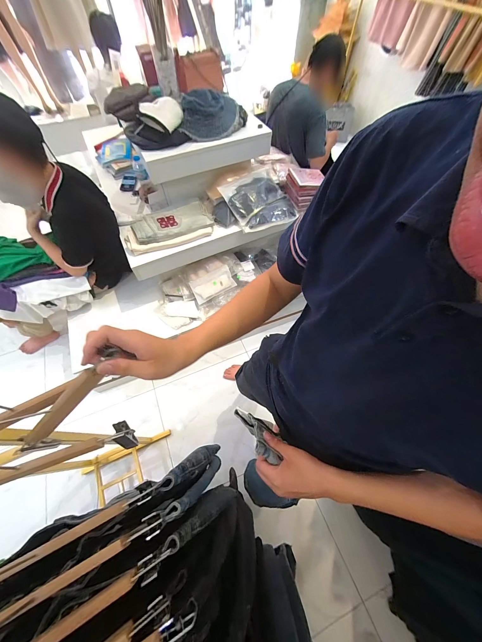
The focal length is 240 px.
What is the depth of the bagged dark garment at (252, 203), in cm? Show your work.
Edges: (243, 175), (271, 225)
Physical span ≈ 30.3 cm
Span in pixels = √((271 − 243)² + (225 − 175)²) = 57 px
Distance = focal length × physical span ÷ span in pixels = 240 × 30.3 ÷ 57 = 127.6 cm
